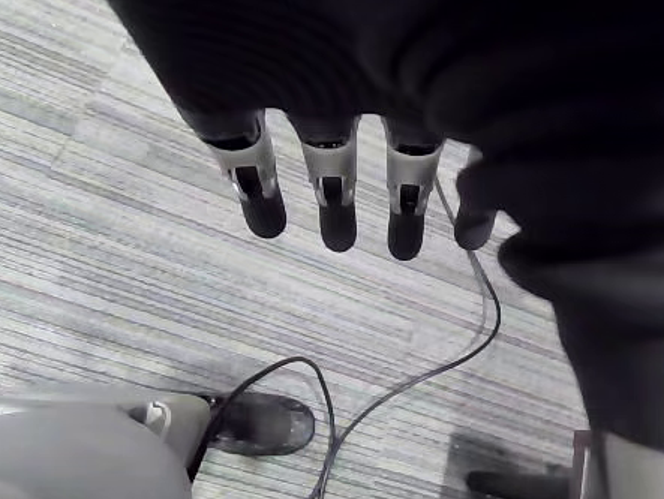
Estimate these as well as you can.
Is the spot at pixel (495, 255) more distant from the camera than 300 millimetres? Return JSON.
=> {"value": true}
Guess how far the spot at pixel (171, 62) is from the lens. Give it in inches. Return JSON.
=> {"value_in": 3.3}
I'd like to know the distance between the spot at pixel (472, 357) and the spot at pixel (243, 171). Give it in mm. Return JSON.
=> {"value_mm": 506}
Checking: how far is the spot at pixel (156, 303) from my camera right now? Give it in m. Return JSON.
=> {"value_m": 0.536}
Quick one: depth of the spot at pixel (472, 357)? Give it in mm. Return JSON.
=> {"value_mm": 567}
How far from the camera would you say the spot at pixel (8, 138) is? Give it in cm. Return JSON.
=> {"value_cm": 58.0}
